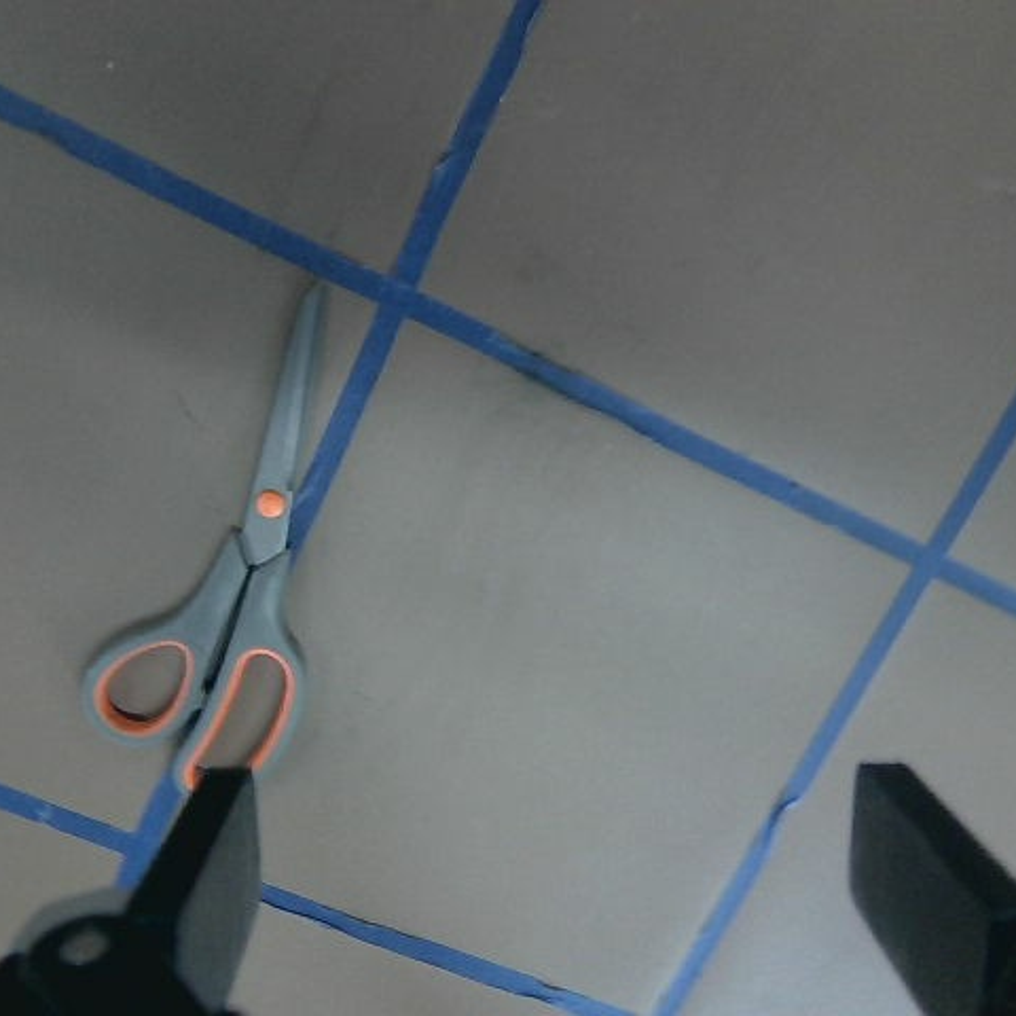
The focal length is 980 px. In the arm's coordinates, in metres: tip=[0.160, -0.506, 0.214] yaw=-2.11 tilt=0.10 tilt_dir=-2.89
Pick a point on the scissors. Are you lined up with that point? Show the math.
Scissors: at (227, 625)
Spot straight below the gripper: (462, 557)
Offset right in the image ≈ -0.089 m
Offset up in the image ≈ -0.022 m
Image right, in the arm's axes = (cos(yaw), sin(yaw)) = (cos(-2.11), sin(-2.11)) = (-0.513, -0.858)
Image up, in the arm's axes = (-sin(yaw), cos(yaw)) = (0.858, -0.513)
Move = offset right * image right + offset up * image up = -0.089 * (-0.513, -0.858) + (-0.022) * (0.858, -0.513) = (0.027, 0.088) m
Goal = tip + move = (0.160, -0.506) + (0.027, 0.088) = (0.187, -0.418) m
Length of the move = sqrt(0.027^2 + 0.088^2) = 0.092 m
Lined up (within 0.02 m)? 0.092 >= 0.02, so no
